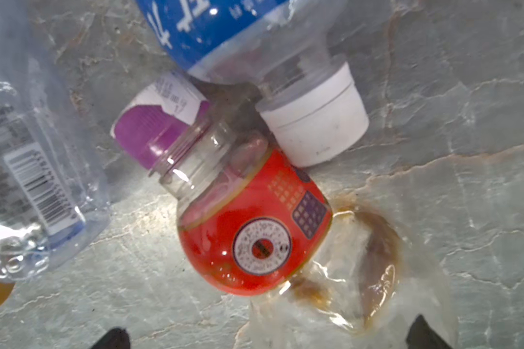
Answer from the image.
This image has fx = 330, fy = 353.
If things can only be pushed leftward in the camera's view, which of the red-labelled bottle at (x=252, y=232) or the purple-capped small bottle at (x=151, y=125) should be pushed to widen the gap between them?
A. the red-labelled bottle B. the purple-capped small bottle
B
Viewed upside down, would the red-labelled bottle at (x=252, y=232) look higher in the photo than the purple-capped small bottle at (x=151, y=125)?
A. yes B. no
A
Pushing the purple-capped small bottle at (x=151, y=125) from its right side in the image, would it travel toward the edge or the middle of the photo?
A. the middle B. the edge
B
